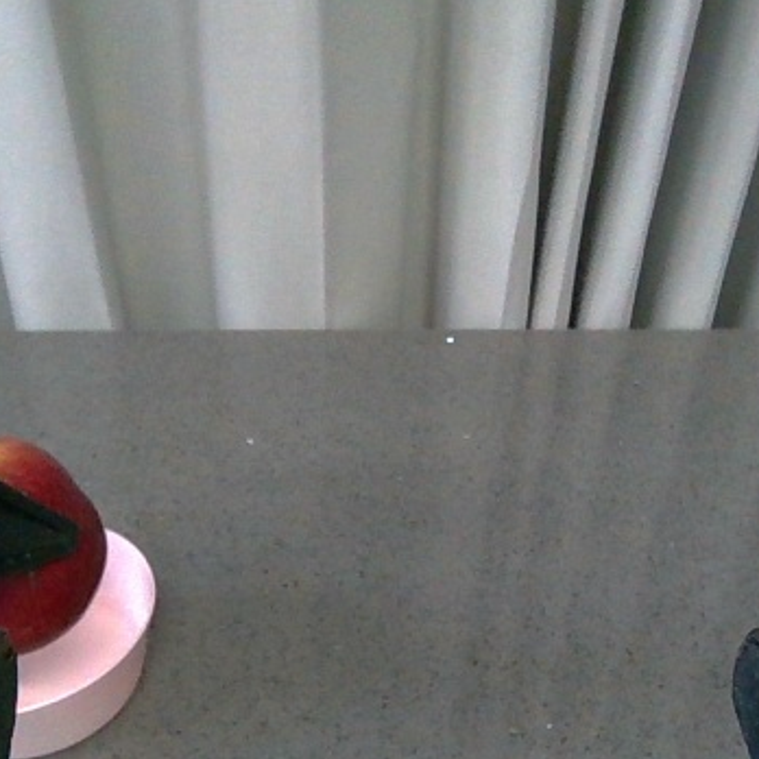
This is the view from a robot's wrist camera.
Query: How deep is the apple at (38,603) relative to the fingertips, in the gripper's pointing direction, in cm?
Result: 19.3 cm
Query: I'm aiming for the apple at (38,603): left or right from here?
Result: left
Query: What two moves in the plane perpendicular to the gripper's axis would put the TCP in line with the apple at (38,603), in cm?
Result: left by 11.4 cm; down by 15.2 cm
